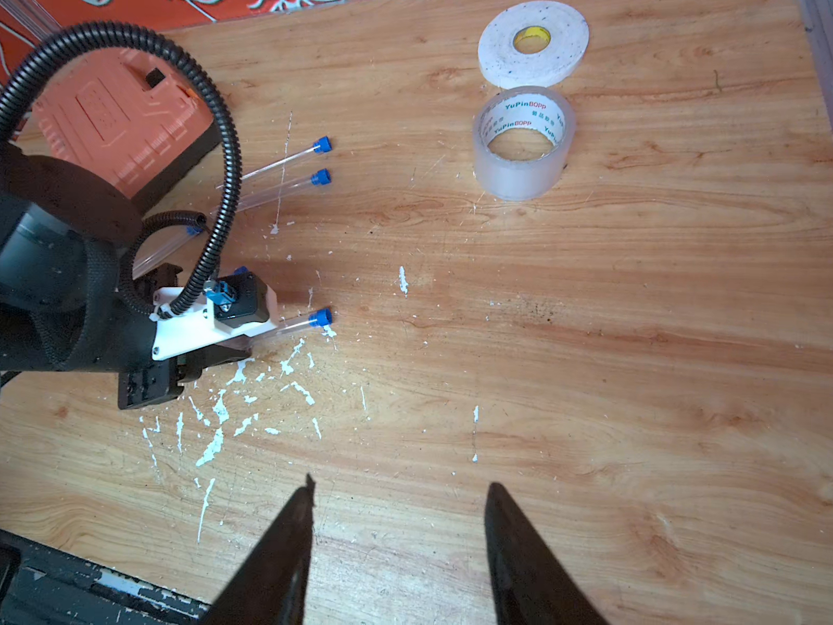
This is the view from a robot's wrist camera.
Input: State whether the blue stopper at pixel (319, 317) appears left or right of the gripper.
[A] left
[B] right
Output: [A]
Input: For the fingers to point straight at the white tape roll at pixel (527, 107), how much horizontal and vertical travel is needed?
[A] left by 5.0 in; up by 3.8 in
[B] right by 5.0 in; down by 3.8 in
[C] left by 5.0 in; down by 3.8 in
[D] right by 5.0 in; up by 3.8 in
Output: [D]
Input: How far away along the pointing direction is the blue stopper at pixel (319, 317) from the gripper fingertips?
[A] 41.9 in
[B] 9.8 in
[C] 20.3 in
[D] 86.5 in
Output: [B]
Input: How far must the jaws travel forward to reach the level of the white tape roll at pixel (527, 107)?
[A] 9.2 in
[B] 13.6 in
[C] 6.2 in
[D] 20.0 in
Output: [B]
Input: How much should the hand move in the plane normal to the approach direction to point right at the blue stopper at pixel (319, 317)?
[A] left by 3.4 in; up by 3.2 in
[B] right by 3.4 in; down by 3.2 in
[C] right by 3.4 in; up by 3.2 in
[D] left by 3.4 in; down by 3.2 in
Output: [D]
